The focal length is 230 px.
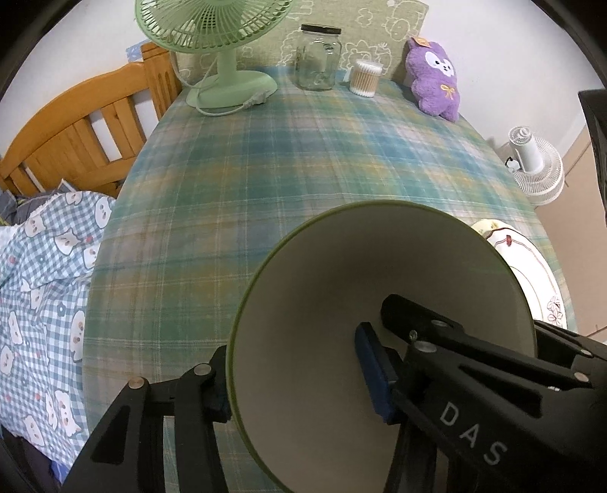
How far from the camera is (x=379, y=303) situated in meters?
0.119

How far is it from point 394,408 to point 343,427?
0.141 feet

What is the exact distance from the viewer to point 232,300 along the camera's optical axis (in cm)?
16.9

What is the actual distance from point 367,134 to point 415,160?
7.9 cm

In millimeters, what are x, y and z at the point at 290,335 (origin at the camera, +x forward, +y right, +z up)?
(96, -6, -30)

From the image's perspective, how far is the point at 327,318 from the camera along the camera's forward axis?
0.364 feet

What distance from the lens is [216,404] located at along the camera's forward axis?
0.204ft

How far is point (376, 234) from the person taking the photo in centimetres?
10.3

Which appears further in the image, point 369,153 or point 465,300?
point 369,153

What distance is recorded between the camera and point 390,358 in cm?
8.5

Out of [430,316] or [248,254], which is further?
[248,254]

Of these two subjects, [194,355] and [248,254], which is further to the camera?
[248,254]

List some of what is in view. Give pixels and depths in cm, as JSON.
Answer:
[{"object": "table", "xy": [304, 171], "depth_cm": 23.9}, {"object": "green-rimmed bowl", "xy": [342, 303], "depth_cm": 11.4}]

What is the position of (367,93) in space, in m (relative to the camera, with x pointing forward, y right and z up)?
(0.364, 0.124, 0.345)

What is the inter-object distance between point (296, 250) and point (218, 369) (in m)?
0.055

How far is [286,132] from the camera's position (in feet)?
0.897

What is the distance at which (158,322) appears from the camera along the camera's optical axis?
6.02 inches

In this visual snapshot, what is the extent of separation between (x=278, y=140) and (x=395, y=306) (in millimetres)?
249
